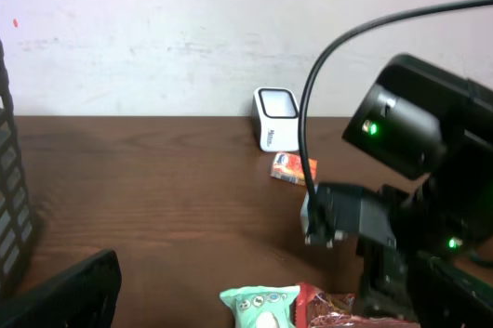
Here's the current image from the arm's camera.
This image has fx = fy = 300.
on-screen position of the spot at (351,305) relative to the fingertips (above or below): Below
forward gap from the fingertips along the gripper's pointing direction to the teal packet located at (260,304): 0.138 m
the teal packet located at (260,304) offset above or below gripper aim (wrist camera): Down: 0.191 m
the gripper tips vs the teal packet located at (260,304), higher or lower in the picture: Higher
